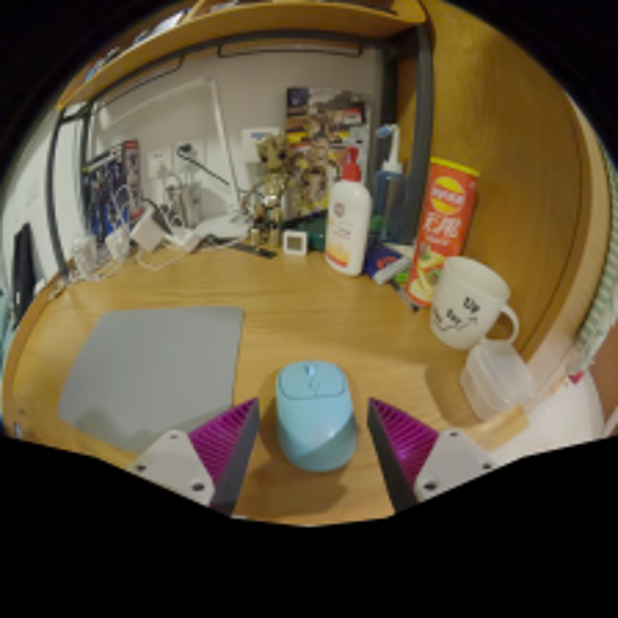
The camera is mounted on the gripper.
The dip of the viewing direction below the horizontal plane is 39°.
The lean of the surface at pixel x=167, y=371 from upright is 90°.
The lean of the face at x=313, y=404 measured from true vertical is 79°.
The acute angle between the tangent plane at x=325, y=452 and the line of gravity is 50°.
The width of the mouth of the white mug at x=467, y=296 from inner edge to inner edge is 9 cm.
